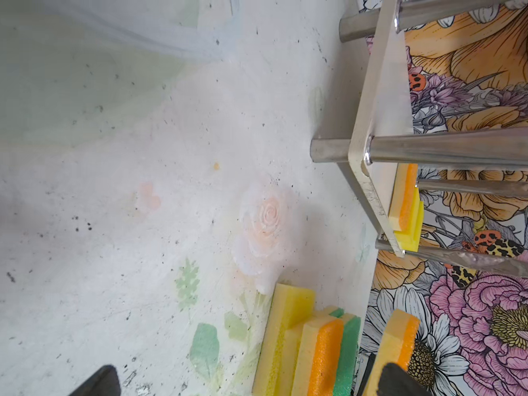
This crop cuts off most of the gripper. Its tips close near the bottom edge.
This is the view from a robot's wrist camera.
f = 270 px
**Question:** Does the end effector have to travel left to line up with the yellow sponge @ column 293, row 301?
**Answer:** No

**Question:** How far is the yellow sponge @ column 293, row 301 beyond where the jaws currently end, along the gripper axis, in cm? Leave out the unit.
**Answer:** 16

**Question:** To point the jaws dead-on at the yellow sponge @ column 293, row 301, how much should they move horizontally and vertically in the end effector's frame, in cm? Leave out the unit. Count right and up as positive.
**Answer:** [4, -10]

